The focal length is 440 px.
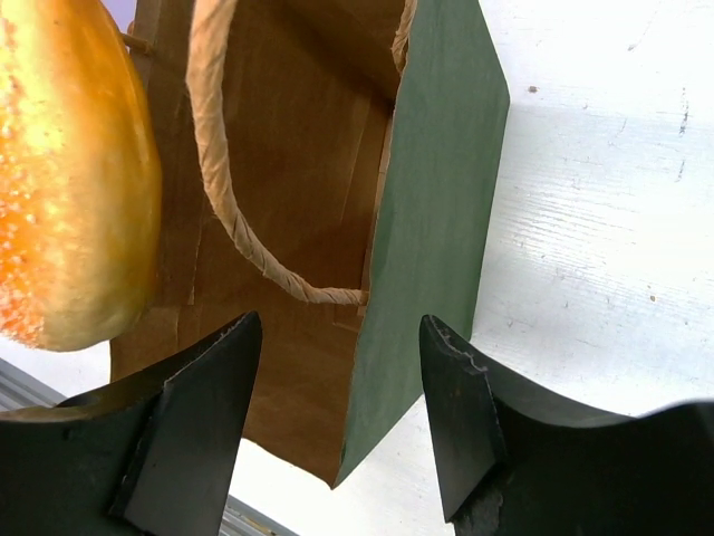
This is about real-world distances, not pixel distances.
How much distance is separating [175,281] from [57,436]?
17.4cm

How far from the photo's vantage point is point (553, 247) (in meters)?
0.359

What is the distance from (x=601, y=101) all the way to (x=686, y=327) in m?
0.186

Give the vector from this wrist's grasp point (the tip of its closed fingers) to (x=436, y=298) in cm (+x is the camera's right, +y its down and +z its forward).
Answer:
(4.9, -0.4, 8.7)

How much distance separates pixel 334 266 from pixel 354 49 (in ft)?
0.535

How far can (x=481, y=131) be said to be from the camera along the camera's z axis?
28.1 cm

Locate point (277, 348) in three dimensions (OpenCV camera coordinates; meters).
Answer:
(-0.047, 0.043, 0.257)

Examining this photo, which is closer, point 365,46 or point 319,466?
point 319,466

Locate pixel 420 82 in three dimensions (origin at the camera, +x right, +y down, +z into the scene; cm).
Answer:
(2.3, -6.9, 15.6)

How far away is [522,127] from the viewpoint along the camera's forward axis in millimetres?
367

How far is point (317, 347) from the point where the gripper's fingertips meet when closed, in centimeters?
13.6

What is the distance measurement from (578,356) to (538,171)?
6.14 inches

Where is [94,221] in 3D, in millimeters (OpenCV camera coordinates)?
(-75, -15, 123)

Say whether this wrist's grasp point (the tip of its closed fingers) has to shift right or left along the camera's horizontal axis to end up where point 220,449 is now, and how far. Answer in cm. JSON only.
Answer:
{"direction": "left", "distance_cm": 2.8}

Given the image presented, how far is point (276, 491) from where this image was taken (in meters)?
0.479

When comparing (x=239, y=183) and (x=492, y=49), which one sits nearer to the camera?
(x=239, y=183)

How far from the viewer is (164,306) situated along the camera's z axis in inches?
8.33

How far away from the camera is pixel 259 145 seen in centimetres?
23.8

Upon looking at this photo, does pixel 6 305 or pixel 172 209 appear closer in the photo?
pixel 6 305

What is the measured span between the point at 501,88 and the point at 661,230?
16.2 cm

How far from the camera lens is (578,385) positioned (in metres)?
0.355

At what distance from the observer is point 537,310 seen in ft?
1.201

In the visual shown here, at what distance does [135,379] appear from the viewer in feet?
0.294

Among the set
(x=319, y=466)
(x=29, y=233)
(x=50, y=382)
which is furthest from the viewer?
(x=50, y=382)

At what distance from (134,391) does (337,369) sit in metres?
0.176

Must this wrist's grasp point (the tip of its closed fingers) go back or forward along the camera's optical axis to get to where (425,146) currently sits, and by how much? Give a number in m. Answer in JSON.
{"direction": "forward", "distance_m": 0.028}

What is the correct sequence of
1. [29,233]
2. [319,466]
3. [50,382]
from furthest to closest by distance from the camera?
[50,382]
[319,466]
[29,233]
